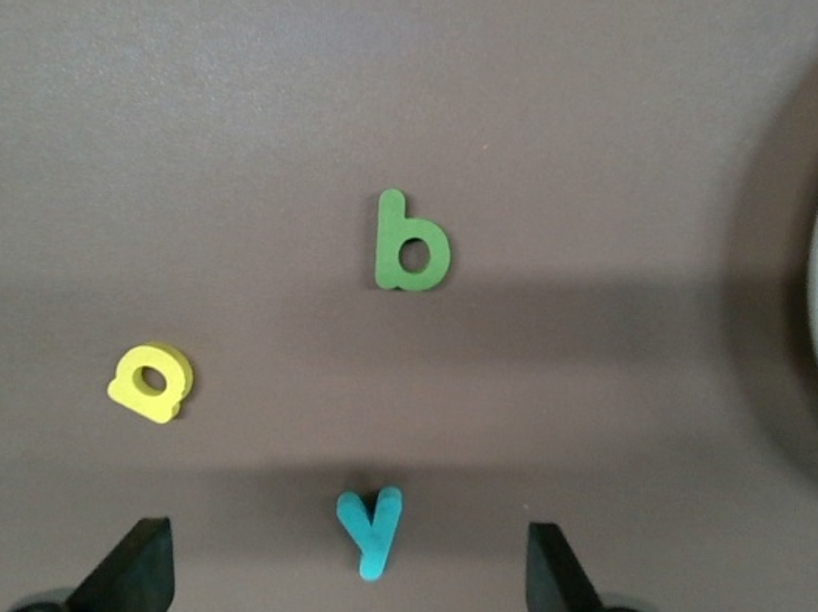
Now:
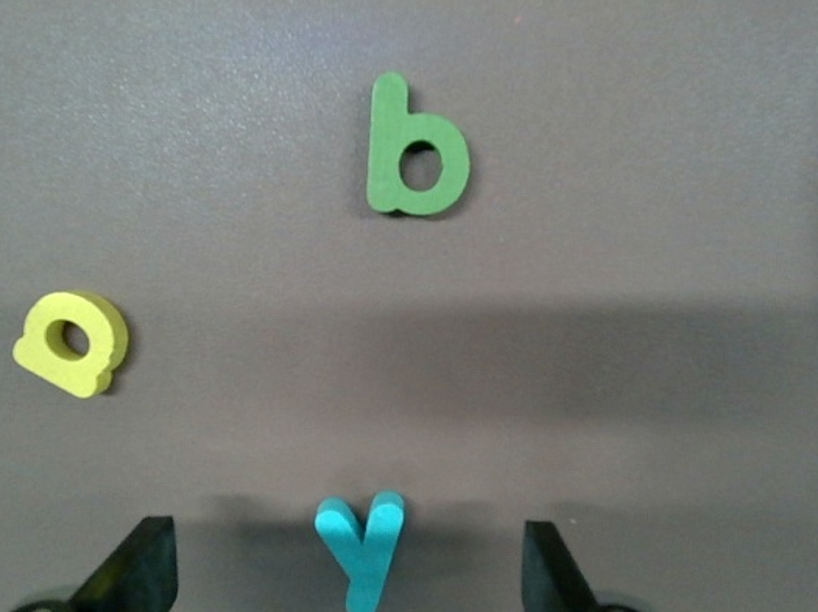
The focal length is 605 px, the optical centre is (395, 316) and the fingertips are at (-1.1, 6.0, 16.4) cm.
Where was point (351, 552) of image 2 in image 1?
[363, 531]
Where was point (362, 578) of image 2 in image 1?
[371, 551]
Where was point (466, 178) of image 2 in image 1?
[448, 264]
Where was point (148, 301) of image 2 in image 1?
[208, 351]
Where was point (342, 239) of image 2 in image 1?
[355, 306]
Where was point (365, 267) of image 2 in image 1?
[373, 326]
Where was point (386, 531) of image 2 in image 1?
[389, 518]
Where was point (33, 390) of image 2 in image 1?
[123, 417]
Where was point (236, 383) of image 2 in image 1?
[274, 410]
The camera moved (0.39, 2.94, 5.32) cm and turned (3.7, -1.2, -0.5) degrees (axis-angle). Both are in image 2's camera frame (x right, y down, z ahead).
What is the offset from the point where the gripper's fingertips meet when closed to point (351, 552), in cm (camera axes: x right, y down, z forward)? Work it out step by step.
Match in image 1: (363, 531)
Lens distortion: small
Corrected for the turn = (363, 531) rotated by (-3.7, 1.2, 0.5) degrees = (373, 576)
Shift in y = 576 − 552 = 24 px
Pixels from centre = 576 − 316 = 260 px
Depth = (focal length × move down − pixels from centre × move ahead) / shift = (605 × 2.94 − 260 × 5.32) / 24 = (1778.7 − 1383.2) / 24 = 395.5 / 24 = 16.5 cm
Right of the camera = (x − centre x) × depth / focal length = (351 − 395) × 16.5 / 605 = -1.2 cm
Down from the camera = (y − centre y) × depth / focal length = (552 − 316) × 16.5 / 605 = 6.4 cm
Offset = (right, down, depth) − fingertips = (-1.2, 6.4, 16.5) − (-1.1, 6.0, 16.4) = (-0.1, 0.4, 0.1) cm
Between the fingers? yes
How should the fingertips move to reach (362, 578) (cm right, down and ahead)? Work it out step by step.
Match in image 1: (371, 551)
Lens distortion: small
Corrected for the turn = (371, 551) rotated by (-3.7, 1.2, 0.5) degrees = (381, 597)
Shift in x = 381 − 362 = 19 px
Pixels from centre = 381 − 395 = -14 px
Depth = (focal length × move right − pixels from centre × move ahead) / shift = (605 × 0.39 − (-14) × 5.32) / 19 = (235.95 − (-74.48)) / 19 = 310.43 / 19 = 16.3 cm
Right of the camera = (x − centre x) × depth / focal length = (362 − 395) × 16.3 / 605 = -0.9 cm
Down from the camera = (y − centre y) × depth / focal length = (578 − 316) × 16.3 / 605 = 7.1 cm
Offset = (right, down, depth) − fingertips = (-0.9, 7.1, 16.3) − (-1.1, 6.0, 16.4) = (0.2, 1.1, -0.1) cm
Between the fingers? maybe
